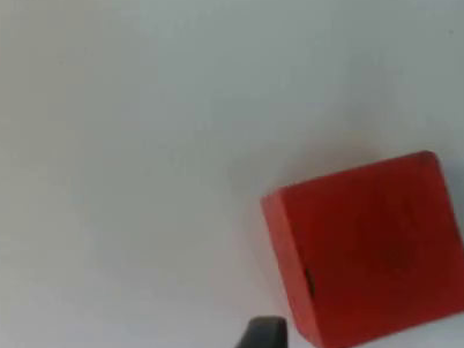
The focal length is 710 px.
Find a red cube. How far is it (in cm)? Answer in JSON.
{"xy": [369, 250], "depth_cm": 20.2}
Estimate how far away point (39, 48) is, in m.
0.241
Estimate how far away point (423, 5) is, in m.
0.268
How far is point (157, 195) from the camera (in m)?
0.241
